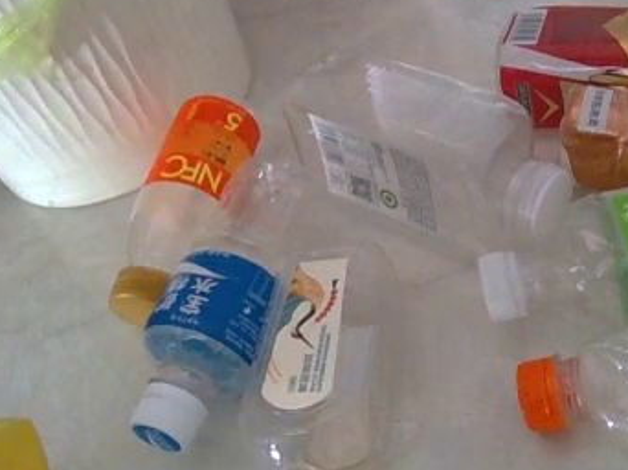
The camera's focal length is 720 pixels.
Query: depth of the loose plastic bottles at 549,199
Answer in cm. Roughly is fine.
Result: Estimated at 33 centimetres.
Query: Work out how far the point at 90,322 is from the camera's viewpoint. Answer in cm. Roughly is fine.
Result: I'd estimate 46 centimetres.
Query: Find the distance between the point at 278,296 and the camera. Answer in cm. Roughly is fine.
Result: The depth is 35 centimetres.
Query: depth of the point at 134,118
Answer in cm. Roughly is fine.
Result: Approximately 50 centimetres.
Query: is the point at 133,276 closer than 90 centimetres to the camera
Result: Yes.
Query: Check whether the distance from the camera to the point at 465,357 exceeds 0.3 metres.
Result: Yes.
